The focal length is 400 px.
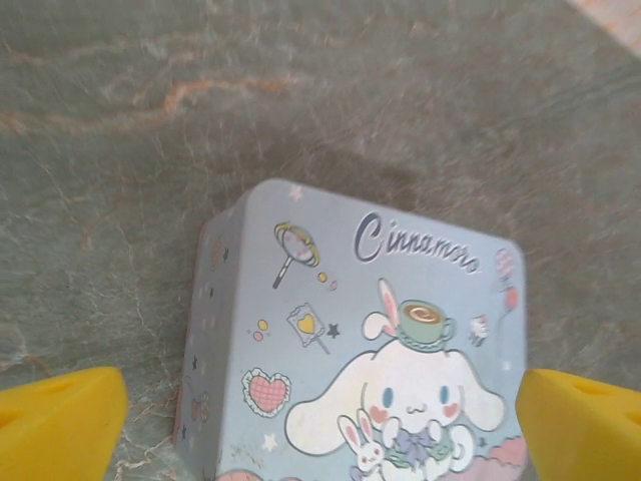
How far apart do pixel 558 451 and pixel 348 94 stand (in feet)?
0.803

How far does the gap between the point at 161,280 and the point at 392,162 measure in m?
0.179

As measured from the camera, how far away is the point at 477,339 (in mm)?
201

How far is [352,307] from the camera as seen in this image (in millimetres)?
163

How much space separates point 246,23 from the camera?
240mm

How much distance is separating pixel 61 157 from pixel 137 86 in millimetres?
53

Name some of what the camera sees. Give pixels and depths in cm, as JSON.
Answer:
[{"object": "tin lid", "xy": [371, 351], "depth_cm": 16.5}]

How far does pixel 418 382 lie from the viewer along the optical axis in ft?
0.580

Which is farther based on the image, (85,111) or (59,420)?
(85,111)

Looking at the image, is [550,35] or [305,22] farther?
[550,35]

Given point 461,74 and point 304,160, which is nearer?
point 304,160

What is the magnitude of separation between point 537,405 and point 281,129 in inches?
7.94

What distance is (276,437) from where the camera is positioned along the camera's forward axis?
139 mm

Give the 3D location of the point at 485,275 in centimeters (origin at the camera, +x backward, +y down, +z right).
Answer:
(-21.0, 1.8, 9.1)

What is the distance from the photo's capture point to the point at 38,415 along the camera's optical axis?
6.8cm

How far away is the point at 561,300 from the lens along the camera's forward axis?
0.385 meters

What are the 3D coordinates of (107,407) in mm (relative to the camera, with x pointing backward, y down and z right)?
(-87, 37, -46)

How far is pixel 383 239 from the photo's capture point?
175 millimetres
